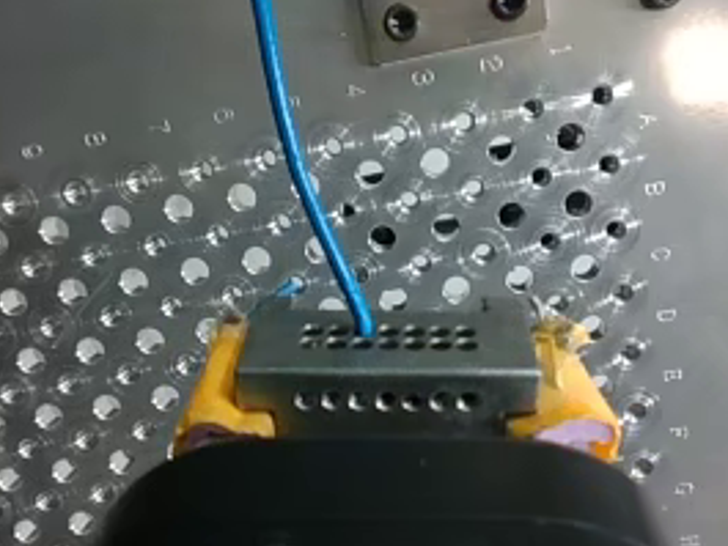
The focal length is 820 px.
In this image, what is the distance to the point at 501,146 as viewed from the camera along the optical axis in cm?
26.1

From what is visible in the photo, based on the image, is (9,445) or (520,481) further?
(9,445)

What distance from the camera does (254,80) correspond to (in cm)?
25.3

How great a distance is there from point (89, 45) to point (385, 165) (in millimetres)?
95

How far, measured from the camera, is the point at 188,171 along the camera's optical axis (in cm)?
26.0

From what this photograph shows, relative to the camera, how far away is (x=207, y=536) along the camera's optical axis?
77mm

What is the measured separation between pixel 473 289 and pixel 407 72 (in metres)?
0.072

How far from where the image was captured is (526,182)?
262 millimetres

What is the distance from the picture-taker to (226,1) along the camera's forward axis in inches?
9.79

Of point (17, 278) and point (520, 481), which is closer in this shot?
point (520, 481)

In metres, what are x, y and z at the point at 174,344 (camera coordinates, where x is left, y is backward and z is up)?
(0.062, -0.272, -0.023)

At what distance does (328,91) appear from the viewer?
0.830 ft

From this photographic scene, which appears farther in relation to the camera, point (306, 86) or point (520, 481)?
point (306, 86)

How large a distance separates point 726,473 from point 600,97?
0.457 ft

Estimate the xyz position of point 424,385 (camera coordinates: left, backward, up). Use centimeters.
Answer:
(-0.9, -11.7, -1.6)

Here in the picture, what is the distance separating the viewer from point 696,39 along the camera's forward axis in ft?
0.838

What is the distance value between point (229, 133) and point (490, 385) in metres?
0.163

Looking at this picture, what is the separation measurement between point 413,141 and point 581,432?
0.155 meters

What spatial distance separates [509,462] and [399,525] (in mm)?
15

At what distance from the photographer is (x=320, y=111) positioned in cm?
25.4

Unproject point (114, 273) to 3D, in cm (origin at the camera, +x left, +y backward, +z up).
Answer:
(8.0, -26.8, 0.0)
